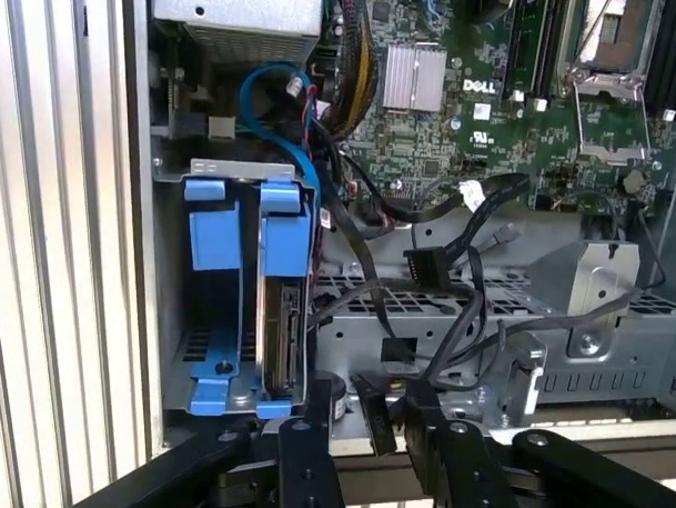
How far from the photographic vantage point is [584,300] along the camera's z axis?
303 mm

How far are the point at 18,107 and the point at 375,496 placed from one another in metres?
0.344

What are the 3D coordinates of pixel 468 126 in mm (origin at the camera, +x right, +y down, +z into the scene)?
(101, -98, 339)

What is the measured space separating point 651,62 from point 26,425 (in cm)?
59.2

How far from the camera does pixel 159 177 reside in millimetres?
181

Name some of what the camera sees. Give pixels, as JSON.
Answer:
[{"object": "disk wire", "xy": [373, 410]}]

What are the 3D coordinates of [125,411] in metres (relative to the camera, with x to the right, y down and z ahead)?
(-0.184, 0.137, 0.374)

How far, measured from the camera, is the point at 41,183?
1.043ft

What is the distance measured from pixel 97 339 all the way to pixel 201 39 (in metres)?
0.269

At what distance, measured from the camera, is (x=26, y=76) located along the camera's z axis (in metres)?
0.300

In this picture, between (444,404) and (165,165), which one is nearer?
(165,165)

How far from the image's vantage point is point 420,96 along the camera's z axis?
0.319 m

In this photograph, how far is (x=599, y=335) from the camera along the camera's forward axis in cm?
31.4

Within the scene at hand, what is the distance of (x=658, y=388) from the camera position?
13.22 inches

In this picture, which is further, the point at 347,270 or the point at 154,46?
the point at 347,270

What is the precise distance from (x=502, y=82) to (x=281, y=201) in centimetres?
23.7

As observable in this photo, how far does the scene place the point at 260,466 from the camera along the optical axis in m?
0.101

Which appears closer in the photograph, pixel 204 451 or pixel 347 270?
pixel 204 451
